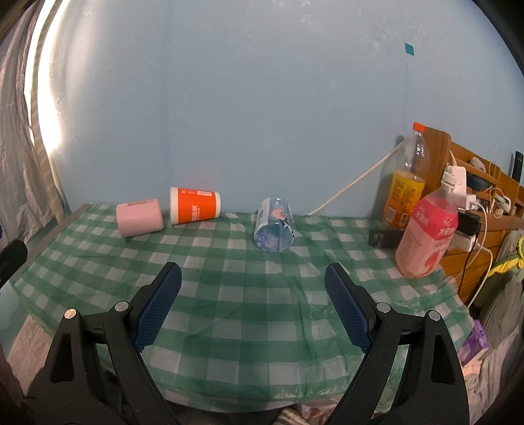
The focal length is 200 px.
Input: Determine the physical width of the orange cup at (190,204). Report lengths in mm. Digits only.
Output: 69
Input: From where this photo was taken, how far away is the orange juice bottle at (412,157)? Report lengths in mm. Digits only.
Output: 381
